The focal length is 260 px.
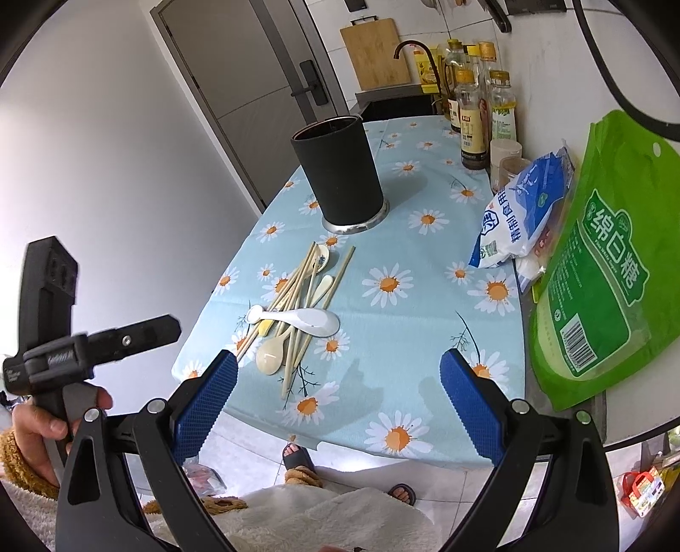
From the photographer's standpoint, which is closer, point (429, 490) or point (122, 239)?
point (429, 490)

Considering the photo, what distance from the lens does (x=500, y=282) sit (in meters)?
0.269

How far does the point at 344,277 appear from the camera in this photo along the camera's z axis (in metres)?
0.356

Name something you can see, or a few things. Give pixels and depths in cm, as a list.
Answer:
- bench (425, 323): 27.4 cm

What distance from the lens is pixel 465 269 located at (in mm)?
298

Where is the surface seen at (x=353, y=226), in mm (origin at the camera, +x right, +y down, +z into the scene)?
(26, -87, 408)

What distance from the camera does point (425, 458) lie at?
18.6 centimetres

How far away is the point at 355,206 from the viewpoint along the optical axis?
0.384 metres

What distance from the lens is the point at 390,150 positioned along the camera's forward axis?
1.891 ft

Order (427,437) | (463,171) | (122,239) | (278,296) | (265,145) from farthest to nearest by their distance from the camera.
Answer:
(265,145) → (122,239) → (463,171) → (278,296) → (427,437)

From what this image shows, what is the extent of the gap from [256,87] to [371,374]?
62.98 inches

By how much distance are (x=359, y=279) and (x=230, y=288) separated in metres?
0.229

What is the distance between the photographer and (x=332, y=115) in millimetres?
1233

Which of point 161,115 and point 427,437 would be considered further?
point 161,115

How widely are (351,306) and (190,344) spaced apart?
27.1 cm

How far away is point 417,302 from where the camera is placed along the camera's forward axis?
0.294 m

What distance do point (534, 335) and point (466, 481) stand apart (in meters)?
0.947

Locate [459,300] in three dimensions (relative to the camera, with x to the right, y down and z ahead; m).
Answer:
(0.140, 0.021, 0.277)
